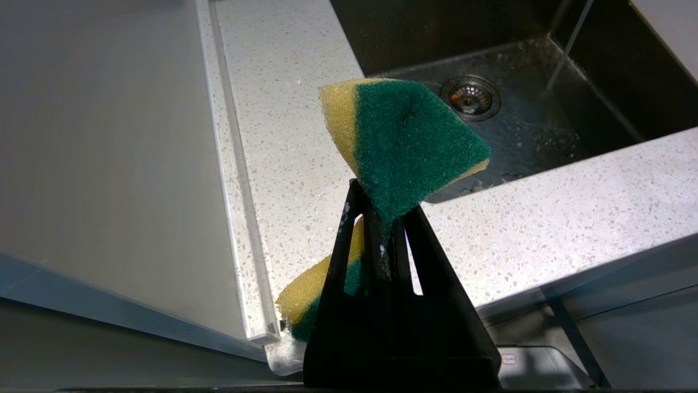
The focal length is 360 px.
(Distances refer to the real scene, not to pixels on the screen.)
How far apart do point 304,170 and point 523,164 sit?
0.410m

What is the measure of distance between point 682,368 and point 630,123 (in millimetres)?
445

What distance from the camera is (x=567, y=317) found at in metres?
0.872

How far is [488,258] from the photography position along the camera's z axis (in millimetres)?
304

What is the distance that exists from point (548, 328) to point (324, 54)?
0.882m

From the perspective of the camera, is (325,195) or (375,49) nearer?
(325,195)

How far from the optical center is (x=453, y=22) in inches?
24.17

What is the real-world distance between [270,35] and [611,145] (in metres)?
0.558

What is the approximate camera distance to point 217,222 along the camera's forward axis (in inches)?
11.39

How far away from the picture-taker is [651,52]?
0.489 meters

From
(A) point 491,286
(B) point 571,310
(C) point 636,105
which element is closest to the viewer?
(A) point 491,286

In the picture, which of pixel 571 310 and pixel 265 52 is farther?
pixel 571 310

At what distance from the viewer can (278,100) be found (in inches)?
14.08

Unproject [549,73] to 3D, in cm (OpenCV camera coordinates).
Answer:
(37.3, -23.5, 65.3)

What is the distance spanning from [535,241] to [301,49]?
0.300 metres

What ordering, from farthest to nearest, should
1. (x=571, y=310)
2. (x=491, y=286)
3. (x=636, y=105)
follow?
(x=571, y=310) → (x=636, y=105) → (x=491, y=286)

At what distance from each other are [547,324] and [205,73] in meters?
0.959

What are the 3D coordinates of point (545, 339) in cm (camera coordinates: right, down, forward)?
(49.7, 34.4, 89.1)

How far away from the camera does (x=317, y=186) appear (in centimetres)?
32.1

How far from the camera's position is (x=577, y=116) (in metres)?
0.607

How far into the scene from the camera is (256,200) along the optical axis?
0.318 meters

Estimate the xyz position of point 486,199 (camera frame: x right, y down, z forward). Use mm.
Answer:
(129, -2, 332)

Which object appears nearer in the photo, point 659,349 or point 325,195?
point 325,195
